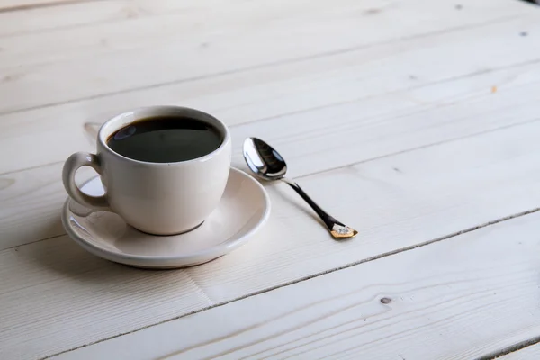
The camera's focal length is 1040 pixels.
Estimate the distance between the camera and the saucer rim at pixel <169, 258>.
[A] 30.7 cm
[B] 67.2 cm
B
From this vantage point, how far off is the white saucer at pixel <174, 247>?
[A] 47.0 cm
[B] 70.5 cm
B
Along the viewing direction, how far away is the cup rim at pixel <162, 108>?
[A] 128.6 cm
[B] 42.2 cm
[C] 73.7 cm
C
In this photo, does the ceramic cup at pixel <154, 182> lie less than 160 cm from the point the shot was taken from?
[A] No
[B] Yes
B
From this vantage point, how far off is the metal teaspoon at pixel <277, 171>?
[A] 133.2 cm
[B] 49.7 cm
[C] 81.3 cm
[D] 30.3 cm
C
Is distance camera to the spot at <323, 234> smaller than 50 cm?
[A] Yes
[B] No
B
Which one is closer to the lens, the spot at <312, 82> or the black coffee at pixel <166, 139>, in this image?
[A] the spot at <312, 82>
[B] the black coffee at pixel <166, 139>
B
